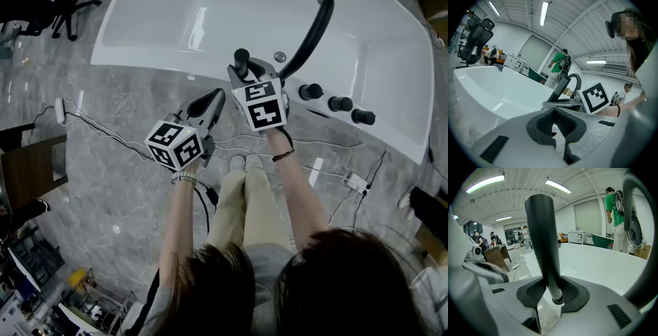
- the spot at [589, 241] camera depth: 7.9ft
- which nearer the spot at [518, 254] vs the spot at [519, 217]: The spot at [518, 254]
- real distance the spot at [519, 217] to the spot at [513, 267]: 16.1ft
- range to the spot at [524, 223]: 14.9ft
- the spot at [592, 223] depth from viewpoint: 6.8ft
